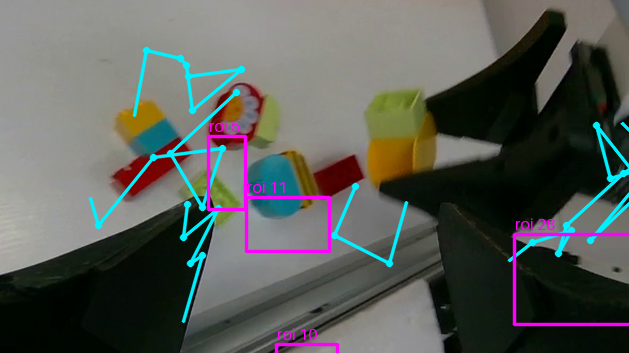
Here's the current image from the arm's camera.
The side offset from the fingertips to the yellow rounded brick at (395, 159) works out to 4 centimetres to the right.
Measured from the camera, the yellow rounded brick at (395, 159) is 27 centimetres away.
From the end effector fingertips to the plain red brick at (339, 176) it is 32 centimetres.
